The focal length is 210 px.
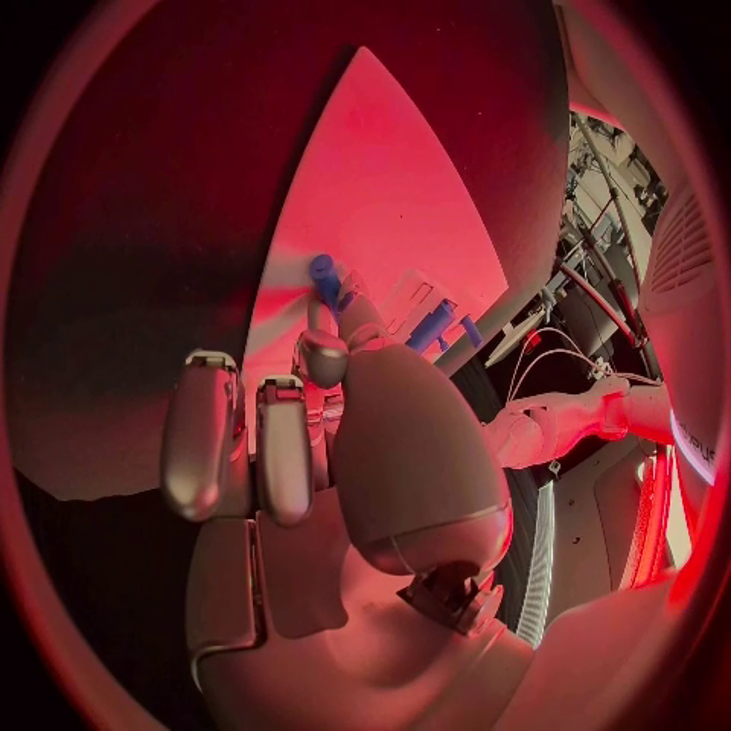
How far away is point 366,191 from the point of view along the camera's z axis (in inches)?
3.60

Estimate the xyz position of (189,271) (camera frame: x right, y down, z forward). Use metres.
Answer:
(-0.083, -0.037, 0.076)

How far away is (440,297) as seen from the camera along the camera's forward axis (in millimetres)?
177

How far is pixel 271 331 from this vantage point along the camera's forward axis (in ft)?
0.440

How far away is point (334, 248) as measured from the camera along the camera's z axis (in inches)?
4.35

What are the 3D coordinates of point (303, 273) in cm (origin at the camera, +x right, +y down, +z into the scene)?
(-3.3, -4.3, 11.3)

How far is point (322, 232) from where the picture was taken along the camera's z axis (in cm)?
9.9

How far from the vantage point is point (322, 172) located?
0.075m

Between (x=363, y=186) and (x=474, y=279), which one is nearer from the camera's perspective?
(x=363, y=186)

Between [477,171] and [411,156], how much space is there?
6.6 cm

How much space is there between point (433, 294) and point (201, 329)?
0.180 m

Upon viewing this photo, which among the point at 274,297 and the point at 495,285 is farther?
the point at 495,285

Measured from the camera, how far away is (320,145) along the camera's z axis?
0.066m

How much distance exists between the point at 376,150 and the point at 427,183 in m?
0.041

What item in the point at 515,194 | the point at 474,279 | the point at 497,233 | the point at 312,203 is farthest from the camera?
the point at 474,279

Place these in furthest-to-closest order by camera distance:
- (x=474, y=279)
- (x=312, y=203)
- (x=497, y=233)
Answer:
(x=474, y=279) → (x=497, y=233) → (x=312, y=203)

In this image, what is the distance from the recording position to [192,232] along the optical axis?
0.213 feet

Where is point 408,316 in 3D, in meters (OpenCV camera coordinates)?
(0.046, -0.036, 0.185)

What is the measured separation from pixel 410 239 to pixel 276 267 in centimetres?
9.1

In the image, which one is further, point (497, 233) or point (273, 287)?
point (497, 233)

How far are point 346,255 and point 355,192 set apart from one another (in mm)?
33

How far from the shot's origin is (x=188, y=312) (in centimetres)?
9.0
